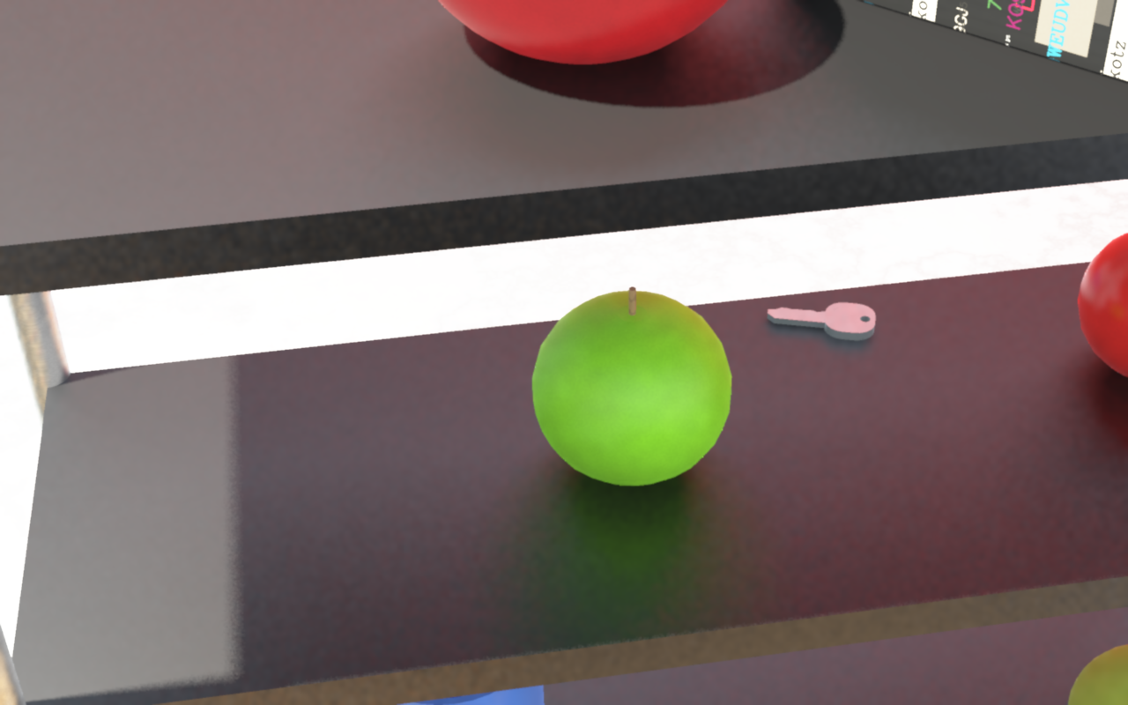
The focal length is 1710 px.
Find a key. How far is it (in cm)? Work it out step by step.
Location: (831, 320)
Opposite edges: (767, 314), (874, 323)
Size in pixels = √((874 − 767)² + (323 − 314)²) = 107 px
Real size ≈ 4.2 cm
Depth = focal length × real size ÷ size in pixels = 1710 × 4.2 ÷ 107 = 67.1 cm
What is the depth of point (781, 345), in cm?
66.3
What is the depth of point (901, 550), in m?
0.572
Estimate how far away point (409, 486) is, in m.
0.602
